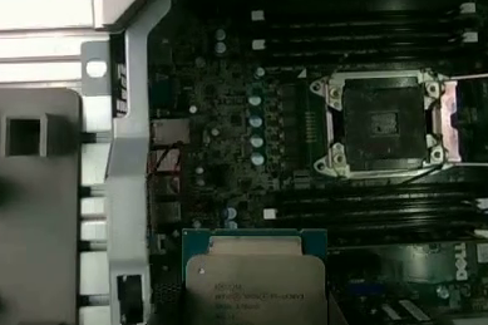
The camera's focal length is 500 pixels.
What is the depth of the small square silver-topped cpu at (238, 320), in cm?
15.2
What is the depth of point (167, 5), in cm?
22.0
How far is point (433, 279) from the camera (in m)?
0.35
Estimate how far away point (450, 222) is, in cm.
34.7
